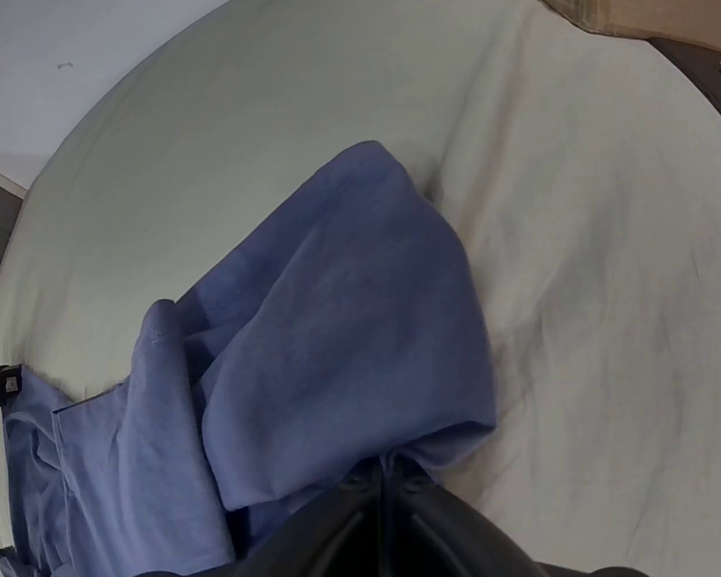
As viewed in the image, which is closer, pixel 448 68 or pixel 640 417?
pixel 640 417

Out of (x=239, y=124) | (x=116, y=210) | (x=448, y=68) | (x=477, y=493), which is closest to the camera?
(x=477, y=493)

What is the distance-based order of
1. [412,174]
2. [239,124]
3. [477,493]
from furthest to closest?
[239,124], [412,174], [477,493]

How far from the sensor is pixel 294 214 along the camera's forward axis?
0.148 metres

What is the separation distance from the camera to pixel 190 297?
0.530 ft

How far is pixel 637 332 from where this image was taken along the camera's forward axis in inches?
3.87

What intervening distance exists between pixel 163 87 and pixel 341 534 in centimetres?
53.9

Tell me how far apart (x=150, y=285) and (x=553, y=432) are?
0.790 feet

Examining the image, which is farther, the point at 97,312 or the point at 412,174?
the point at 97,312

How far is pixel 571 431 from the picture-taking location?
0.095m

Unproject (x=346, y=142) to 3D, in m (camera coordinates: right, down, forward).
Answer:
(-0.009, -0.084, 0.180)

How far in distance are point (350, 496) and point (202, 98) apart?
1.191 feet

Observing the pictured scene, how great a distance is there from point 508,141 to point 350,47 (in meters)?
0.169

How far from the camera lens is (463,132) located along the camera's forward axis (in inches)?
6.20

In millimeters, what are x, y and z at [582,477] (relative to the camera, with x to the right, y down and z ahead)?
(80, 67, 88)

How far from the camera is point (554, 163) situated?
0.135 metres

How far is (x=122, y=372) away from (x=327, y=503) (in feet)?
0.607

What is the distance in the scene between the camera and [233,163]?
0.691 feet

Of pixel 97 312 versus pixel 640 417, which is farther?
pixel 97 312

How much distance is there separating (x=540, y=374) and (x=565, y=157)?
0.107m

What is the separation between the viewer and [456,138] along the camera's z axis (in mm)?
157

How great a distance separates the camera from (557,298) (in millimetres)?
114

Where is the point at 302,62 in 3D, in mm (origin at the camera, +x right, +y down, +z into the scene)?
(-52, -195, 241)
